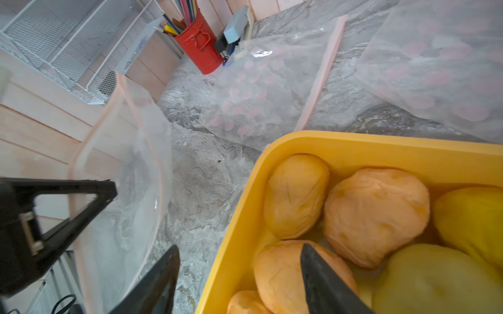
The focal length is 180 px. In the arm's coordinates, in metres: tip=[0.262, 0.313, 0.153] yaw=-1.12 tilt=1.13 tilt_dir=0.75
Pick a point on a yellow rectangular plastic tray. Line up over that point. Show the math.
Yellow rectangular plastic tray: at (449, 165)
Spot straight below the gripper: (290, 264)
Gap right in the image ≈ 0.129 m
Gap up in the image ≈ 0.058 m
Image right, in the arm's axes = (cos(yaw), sin(yaw)) = (cos(-1.12), sin(-1.12)) = (0.436, -0.900)
Image up, in the arm's axes = (-sin(yaw), cos(yaw)) = (0.900, 0.436)
Move = gap right × image right + gap up × image up = 0.129 × (0.436, -0.900) + 0.058 × (0.900, 0.436) = (0.108, -0.091) m
Goal = tip + move = (0.262, 0.313) + (0.108, -0.091) = (0.370, 0.222) m
Distance to move = √(0.108² + (-0.091)²) = 0.141 m
Lined up before the move (within 0.02 m)? 0.141 ≥ 0.02, so no
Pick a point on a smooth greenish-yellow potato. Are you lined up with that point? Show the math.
Smooth greenish-yellow potato: at (432, 279)
Spot straight below the gripper: (290, 264)
Gap right in the image ≈ 0.090 m
Gap up in the image ≈ -0.009 m
Image right, in the arm's axes = (cos(yaw), sin(yaw)) = (cos(-1.12), sin(-1.12)) = (0.436, -0.900)
Image up, in the arm's axes = (-sin(yaw), cos(yaw)) = (0.900, 0.436)
Move = gap right × image right + gap up × image up = 0.090 × (0.436, -0.900) + (-0.009) × (0.900, 0.436) = (0.031, -0.085) m
Goal = tip + move = (0.262, 0.313) + (0.031, -0.085) = (0.293, 0.228) m
Distance to move = √(0.031² + (-0.085)²) = 0.090 m
Lined up (within 0.02 m)? 0.090 ≥ 0.02, so no
